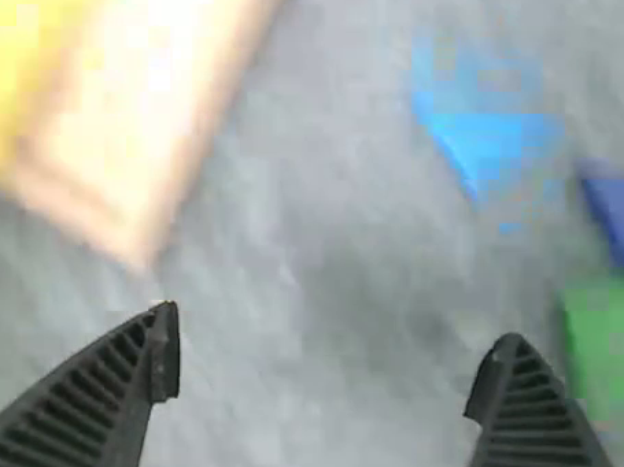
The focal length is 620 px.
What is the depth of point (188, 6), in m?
0.184
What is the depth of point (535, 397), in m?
0.100
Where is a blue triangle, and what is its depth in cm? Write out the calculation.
Pixel: (620, 199)
Edge pixels: (616, 173), (616, 263)
Size in the image = 263 - 173 = 90 px
True size ≈ 2.9 cm
Distance from the camera = focal length * true size / size in the image = 620 * 2.9 / 90 = 20.0 cm
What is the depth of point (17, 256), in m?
0.187
